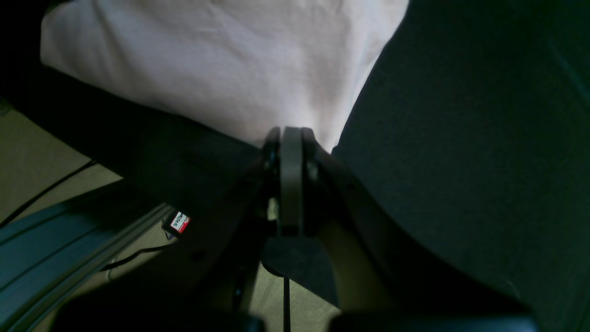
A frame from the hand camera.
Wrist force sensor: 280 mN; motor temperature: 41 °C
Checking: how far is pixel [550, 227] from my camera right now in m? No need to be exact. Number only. 0.23
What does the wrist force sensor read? The wrist force sensor reads 280 mN.
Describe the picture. A black gripper reaches over a dark surface with a crumpled whitish cloth on it, and cables are visible on the floor below.
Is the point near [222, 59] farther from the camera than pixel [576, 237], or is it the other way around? pixel [576, 237]
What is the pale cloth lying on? A dark surface
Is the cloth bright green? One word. White
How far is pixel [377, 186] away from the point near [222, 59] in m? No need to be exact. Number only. 0.15
